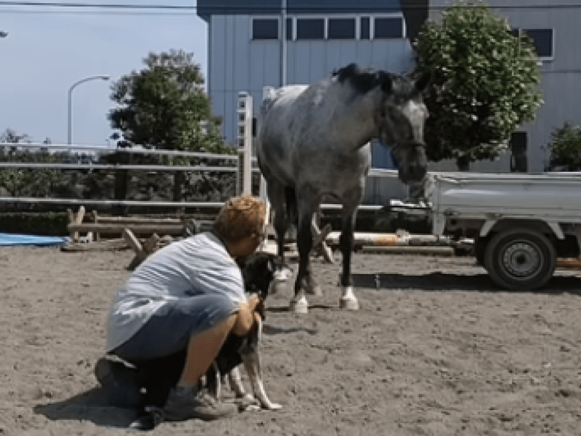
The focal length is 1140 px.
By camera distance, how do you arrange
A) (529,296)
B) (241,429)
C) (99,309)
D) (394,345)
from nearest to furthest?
(241,429)
(394,345)
(99,309)
(529,296)

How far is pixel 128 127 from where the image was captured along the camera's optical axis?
136ft

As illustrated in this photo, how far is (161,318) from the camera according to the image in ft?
18.5

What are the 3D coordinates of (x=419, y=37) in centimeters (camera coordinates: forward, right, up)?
(2815, 319, 443)

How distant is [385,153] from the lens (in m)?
39.0

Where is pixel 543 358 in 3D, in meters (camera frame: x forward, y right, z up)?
(7.54, 1.67, -0.92)

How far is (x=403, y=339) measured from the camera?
26.4 ft

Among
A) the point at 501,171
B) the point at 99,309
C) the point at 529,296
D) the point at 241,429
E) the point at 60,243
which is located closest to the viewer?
the point at 241,429

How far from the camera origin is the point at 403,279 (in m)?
12.7

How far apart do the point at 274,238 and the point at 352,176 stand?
599 cm

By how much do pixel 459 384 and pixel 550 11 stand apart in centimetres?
2731

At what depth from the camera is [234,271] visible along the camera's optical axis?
5721 millimetres

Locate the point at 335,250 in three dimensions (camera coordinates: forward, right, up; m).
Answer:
(15.93, 0.62, -0.45)

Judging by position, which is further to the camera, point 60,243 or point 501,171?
point 501,171

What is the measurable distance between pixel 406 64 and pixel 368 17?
367 centimetres

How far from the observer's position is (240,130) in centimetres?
1486

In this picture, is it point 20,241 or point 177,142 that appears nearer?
point 20,241

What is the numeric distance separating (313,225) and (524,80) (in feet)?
56.8

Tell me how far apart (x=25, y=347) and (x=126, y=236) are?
6720mm

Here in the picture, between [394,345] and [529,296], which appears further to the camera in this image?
[529,296]

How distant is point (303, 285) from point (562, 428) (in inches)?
161

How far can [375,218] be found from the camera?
21194mm

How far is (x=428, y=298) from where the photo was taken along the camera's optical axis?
10.7 m
